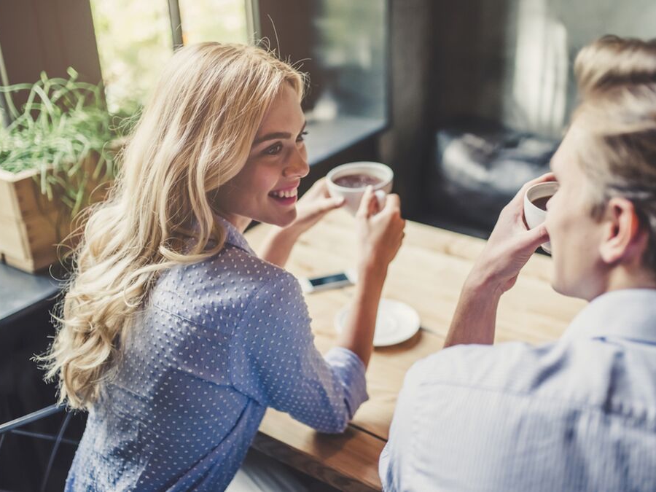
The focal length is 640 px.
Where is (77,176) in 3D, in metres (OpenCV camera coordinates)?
(-0.51, -0.14, 1.34)

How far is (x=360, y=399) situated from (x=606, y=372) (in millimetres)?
525

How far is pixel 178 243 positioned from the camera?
85 cm

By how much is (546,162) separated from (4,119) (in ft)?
5.02

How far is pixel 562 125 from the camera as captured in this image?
7.71 feet

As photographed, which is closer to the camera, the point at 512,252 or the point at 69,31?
the point at 512,252

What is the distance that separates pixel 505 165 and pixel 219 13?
1485 mm

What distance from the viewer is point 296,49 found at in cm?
109

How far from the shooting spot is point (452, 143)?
2.38m

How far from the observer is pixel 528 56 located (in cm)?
242

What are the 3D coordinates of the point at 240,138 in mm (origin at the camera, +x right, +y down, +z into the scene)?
(-102, -125, 747)

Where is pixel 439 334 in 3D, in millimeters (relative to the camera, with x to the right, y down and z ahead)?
(205, 163, 1154)

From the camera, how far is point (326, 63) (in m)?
1.46

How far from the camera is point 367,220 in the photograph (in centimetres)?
95

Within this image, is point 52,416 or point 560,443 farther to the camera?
point 52,416

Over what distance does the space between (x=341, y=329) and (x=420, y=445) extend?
0.63 m

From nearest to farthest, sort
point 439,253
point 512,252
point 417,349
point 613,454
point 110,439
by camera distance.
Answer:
point 613,454, point 512,252, point 110,439, point 417,349, point 439,253

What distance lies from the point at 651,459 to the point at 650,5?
6.47 ft

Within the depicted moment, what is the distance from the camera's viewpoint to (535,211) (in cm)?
60

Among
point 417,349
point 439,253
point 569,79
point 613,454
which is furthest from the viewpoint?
point 569,79

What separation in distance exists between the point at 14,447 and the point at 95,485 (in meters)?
0.53

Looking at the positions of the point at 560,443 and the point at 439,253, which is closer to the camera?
the point at 560,443

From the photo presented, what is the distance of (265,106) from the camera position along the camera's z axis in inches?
29.7
